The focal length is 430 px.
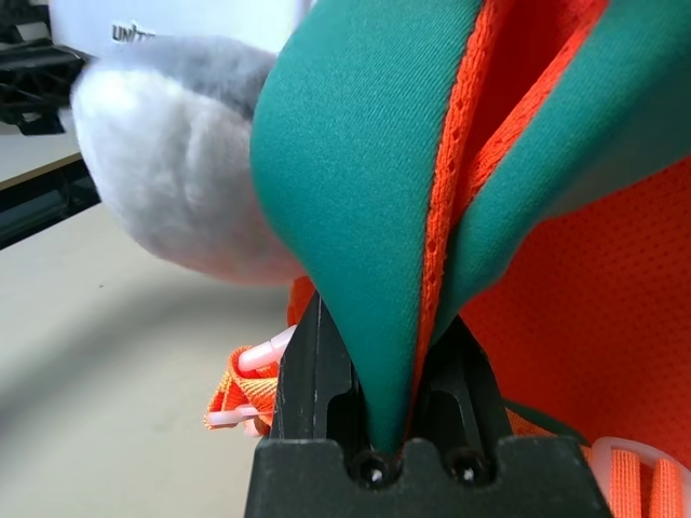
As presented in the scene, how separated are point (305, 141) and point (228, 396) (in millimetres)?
125

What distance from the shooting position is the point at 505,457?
0.061 meters

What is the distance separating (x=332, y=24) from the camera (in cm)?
7.5

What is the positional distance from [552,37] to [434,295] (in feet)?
0.156

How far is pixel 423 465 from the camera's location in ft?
0.198

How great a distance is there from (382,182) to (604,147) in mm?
34

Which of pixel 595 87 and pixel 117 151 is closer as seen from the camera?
pixel 595 87

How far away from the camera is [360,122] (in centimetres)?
7.1

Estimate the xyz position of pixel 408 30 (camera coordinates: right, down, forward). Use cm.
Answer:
(1.1, -3.7, 6.9)

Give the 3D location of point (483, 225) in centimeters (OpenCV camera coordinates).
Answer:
(2.4, -0.5, 7.0)

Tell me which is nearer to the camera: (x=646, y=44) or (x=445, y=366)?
(x=646, y=44)

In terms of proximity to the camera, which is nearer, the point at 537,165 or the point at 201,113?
the point at 537,165

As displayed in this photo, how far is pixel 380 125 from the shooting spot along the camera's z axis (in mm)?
70

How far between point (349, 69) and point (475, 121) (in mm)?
23

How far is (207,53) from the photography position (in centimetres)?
10.6

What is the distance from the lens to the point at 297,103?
0.075 m

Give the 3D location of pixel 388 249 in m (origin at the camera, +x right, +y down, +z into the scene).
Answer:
(0.008, -0.001, 0.073)

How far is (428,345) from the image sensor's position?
0.252 ft

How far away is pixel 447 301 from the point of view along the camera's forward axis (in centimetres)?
7.5

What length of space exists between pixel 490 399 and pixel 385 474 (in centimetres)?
2.4
